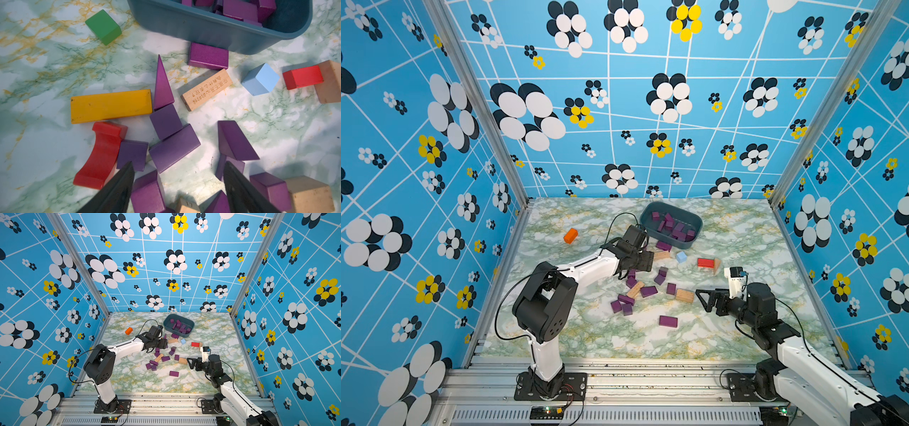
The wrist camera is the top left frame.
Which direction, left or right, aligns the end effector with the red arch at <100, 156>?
left
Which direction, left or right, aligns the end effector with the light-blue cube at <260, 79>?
right
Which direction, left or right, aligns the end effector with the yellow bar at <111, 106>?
left
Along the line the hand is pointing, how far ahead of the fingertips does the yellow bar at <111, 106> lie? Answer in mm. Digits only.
63
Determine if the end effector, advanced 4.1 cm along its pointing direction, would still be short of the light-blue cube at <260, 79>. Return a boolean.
true
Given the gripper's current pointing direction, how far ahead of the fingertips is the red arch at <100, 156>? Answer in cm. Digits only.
3.1
